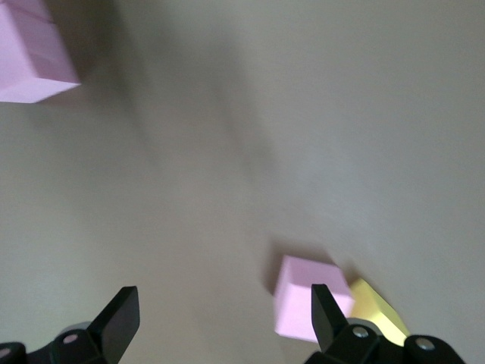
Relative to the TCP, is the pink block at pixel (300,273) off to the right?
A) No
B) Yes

B

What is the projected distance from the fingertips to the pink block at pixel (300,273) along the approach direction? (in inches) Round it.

6 inches

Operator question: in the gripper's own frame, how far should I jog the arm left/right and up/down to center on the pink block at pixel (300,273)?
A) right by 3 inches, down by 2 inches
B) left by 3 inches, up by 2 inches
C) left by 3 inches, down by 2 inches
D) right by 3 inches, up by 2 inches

A

